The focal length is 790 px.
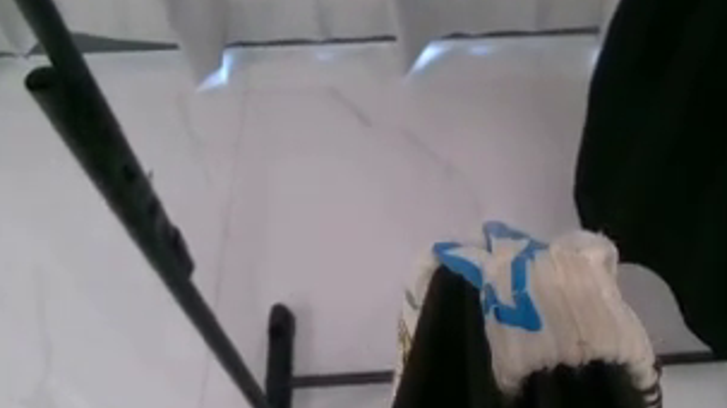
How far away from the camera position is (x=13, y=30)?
160.8 centimetres

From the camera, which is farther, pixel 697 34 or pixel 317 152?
pixel 317 152

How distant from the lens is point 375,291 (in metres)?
1.293

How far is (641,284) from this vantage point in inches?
48.36

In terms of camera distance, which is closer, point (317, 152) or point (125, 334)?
point (125, 334)

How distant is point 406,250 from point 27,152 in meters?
0.755

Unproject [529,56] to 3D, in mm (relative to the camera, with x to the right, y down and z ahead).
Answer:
(330, -287, 1553)

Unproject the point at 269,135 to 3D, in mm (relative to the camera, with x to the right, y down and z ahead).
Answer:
(-169, -124, 1509)

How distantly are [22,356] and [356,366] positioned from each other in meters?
0.548

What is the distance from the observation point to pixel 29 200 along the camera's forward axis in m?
1.473

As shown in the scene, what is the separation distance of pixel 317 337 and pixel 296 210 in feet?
0.837

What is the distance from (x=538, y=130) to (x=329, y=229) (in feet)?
1.409

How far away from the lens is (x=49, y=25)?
555mm

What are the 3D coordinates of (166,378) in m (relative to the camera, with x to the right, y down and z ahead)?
(-0.309, 0.278, 1.245)

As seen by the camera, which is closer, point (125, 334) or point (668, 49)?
point (668, 49)

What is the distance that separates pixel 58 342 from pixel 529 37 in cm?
103.6

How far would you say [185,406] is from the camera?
121.4cm

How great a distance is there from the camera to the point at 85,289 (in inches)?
53.35

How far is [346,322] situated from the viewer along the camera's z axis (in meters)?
1.267

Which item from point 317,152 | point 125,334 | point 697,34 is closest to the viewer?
point 697,34

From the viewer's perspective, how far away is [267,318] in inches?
50.75

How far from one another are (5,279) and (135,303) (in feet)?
0.794

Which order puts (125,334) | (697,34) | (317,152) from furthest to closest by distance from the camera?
1. (317,152)
2. (125,334)
3. (697,34)
